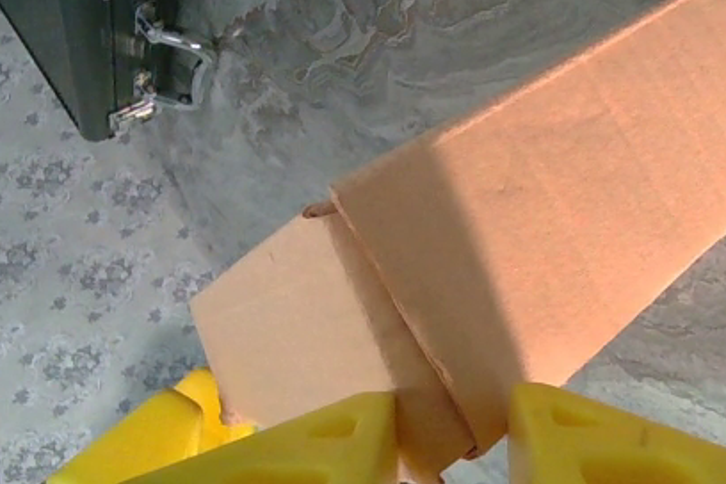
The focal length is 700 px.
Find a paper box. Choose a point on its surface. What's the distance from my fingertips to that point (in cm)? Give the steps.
Where the fingertips would meet: pixel (456, 420), depth ≈ 9.3 cm
Paper box: pixel (468, 267), depth ≈ 9.6 cm
Ahead = object depth - fingertip depth = 9.6 - 9.3 = 0.3 cm
Right of the fingertips ≈ 0.2 cm
Down from the fingertips ≈ -2.0 cm
Total distance = √(ahead² + right² + down²) = √(0.3² + 0.2² + (-2.0)²) = 2.0 cm
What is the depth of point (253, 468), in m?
0.07
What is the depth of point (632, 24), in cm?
11.9
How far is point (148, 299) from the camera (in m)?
0.69
